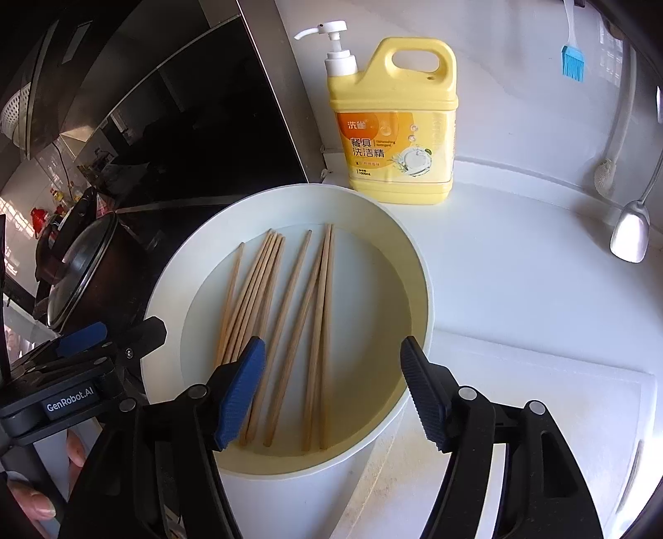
(1) So how far away from us is pixel (280, 219) in this picture, in inches?
Solution: 12.1
(2) Which object has the greater depth, pixel (526, 132) or pixel (158, 143)?
Solution: pixel (158, 143)
(3) I'd like the distance from the camera to pixel (285, 103). Give it in inches.
Solution: 10.2
(4) Pixel (374, 282) or pixel (267, 164): which one is farther away from the camera?
Solution: pixel (267, 164)
